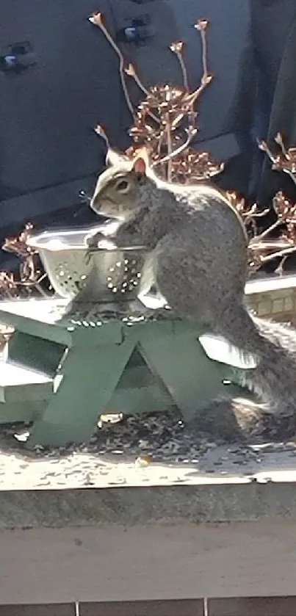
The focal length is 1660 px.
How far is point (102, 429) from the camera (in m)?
1.990
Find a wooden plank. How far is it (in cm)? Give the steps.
Position in the image: (81, 393)
Opposite edges: (46, 444), (128, 341)
Size in the image = sqrt((128 - 46)**2 + (444 - 341)**2) = 132 px
True size ~ 15.3 cm
Distance from the camera = focal length * true size / size in the image = 1660 * 15.3 / 132 = 192.4 cm
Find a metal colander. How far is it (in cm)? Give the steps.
Position in the image: (81, 265)
Opposite edges: (28, 243), (139, 283)
Size in the image = sqrt((139 - 28)**2 + (283 - 243)**2) = 118 px
True size ~ 14.1 cm
Distance from the camera = focal length * true size / size in the image = 1660 * 14.1 / 118 = 198.4 cm
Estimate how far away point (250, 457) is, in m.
1.899
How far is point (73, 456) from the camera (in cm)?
191.5
